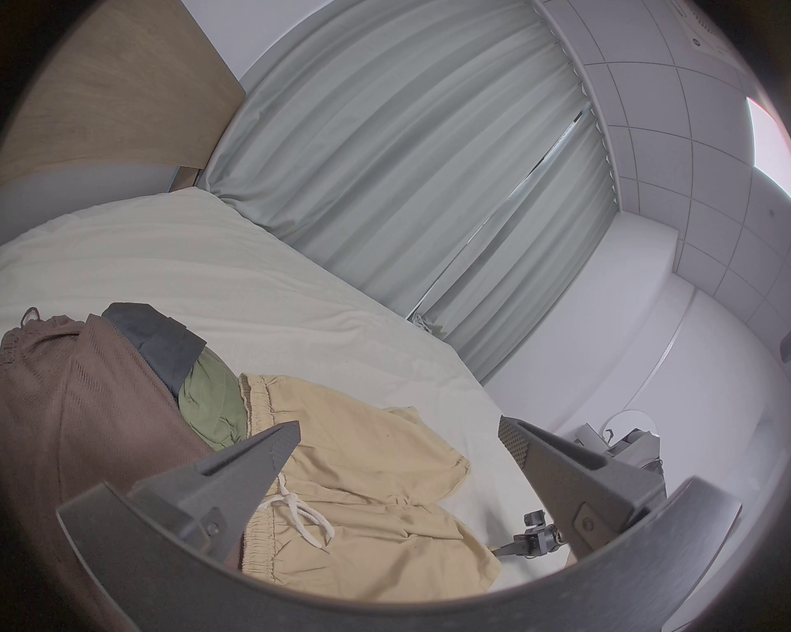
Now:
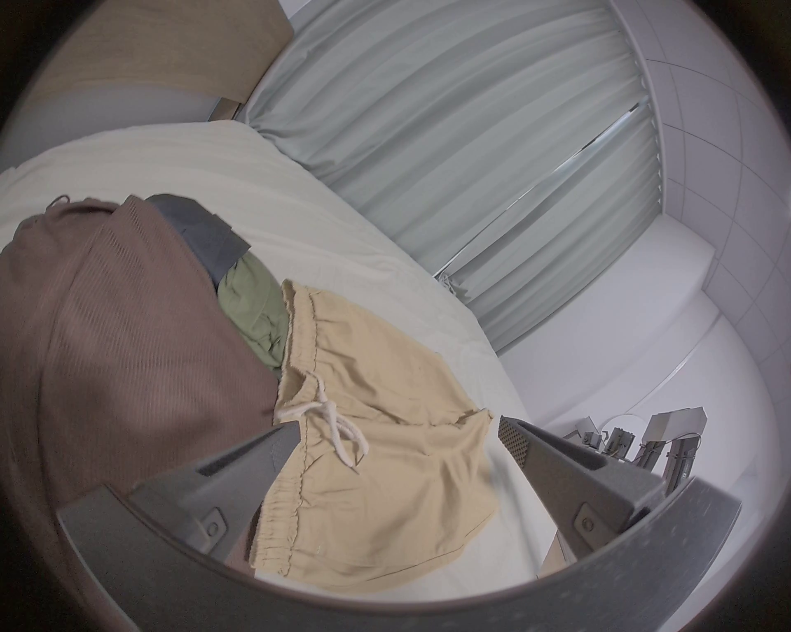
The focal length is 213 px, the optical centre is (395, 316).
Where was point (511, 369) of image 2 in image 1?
[499, 394]
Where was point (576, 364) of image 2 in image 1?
[564, 376]
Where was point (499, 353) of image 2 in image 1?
[484, 382]
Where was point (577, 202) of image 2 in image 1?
[535, 223]
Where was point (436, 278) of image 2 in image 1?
[409, 320]
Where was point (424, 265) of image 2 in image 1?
[396, 309]
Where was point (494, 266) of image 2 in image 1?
[465, 298]
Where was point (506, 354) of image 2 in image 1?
[492, 380]
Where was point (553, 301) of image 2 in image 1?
[530, 320]
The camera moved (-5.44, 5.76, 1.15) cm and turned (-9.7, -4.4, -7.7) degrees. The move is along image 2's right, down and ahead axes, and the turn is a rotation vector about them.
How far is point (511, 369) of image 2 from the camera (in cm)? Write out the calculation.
Match in image 1: (499, 394)
Lens distortion: too large to triangulate
Depth by eye ≈ 206.7 cm
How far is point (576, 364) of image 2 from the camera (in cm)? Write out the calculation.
Match in image 1: (564, 376)
Lens distortion: too large to triangulate
Depth by eye ≈ 168.5 cm
